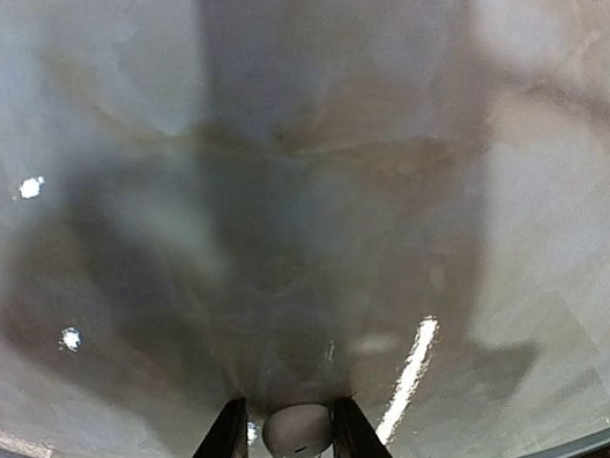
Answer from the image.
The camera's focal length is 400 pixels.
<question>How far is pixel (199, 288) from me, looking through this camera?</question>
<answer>Looks like 6.9 cm.</answer>
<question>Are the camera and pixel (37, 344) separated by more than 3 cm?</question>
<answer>Yes.</answer>
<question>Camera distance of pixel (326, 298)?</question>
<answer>Roughly 7.2 cm.</answer>
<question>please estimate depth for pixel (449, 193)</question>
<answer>6.1 cm, roughly.</answer>
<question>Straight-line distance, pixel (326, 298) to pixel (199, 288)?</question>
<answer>Just about 2.3 cm.</answer>
